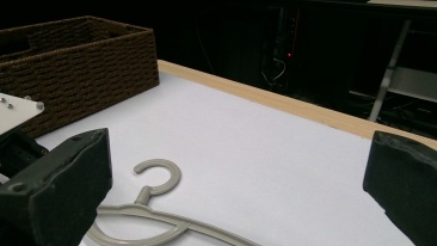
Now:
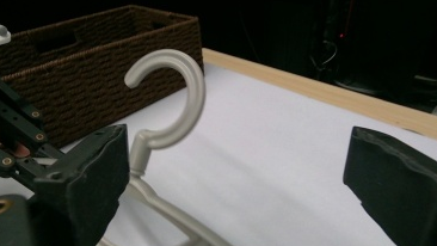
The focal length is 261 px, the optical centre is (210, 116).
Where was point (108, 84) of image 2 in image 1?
[64, 86]
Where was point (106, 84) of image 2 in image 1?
[63, 86]
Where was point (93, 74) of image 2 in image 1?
[50, 76]
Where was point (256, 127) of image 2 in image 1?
[204, 125]
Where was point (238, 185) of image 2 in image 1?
[186, 173]
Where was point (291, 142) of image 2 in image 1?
[235, 137]
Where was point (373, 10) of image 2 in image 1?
[313, 32]
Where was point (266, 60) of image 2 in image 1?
[222, 75]
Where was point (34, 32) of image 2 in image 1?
out of view
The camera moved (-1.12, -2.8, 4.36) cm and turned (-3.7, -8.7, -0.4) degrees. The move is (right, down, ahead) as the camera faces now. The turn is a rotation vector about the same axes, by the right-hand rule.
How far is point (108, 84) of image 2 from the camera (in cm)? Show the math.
In image 1: (64, 86)
Lens distortion: small
With the camera's turn undone = (64, 86) rotated by (3.7, 8.7, 0.4) degrees = (111, 71)
Shift in y = 71 - 84 = -13 px
Pixels from centre = 71 - 116 = -45 px
Depth = (focal length * move down - pixels from centre * move ahead) / shift = (261 * (-2.8) - (-45) * 4.36) / (-13) = (-730.8 - (-196.2)) / (-13) = -534.6 / (-13) = 41.1 cm
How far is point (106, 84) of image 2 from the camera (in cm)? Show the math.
In image 1: (63, 86)
Lens distortion: small
With the camera's turn undone = (63, 86) rotated by (3.7, 8.7, 0.4) degrees = (111, 71)
Shift in y = 71 - 84 = -13 px
Pixels from centre = 71 - 116 = -45 px
Depth = (focal length * move down - pixels from centre * move ahead) / shift = (261 * (-2.8) - (-45) * 4.36) / (-13) = (-730.8 - (-196.2)) / (-13) = -534.6 / (-13) = 41.1 cm
